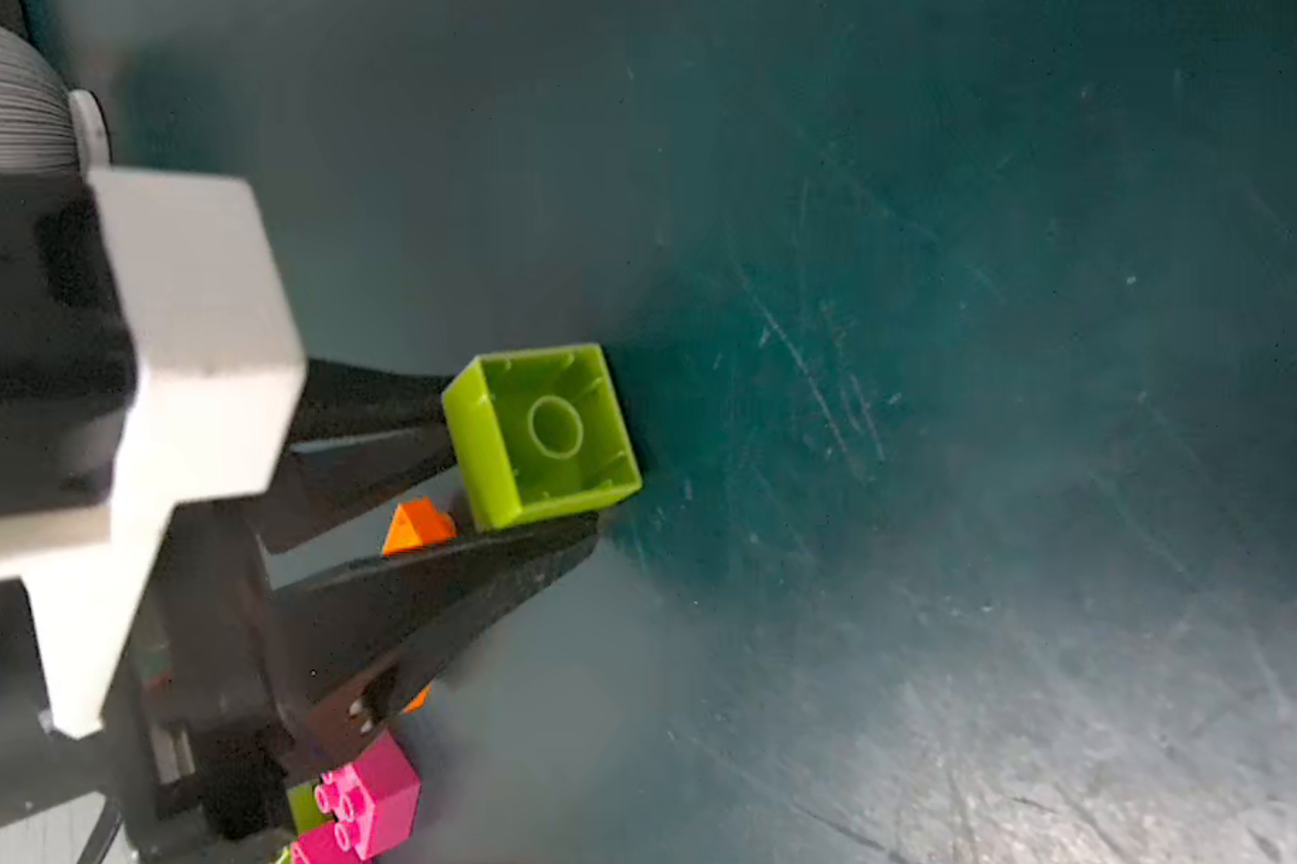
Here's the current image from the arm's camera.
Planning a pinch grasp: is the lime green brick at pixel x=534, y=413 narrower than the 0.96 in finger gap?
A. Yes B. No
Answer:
B
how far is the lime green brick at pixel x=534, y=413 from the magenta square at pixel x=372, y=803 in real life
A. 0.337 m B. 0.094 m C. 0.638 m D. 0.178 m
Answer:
D
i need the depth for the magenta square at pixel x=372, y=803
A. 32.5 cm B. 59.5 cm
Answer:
A
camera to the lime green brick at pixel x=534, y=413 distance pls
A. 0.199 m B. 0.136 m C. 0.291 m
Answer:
A
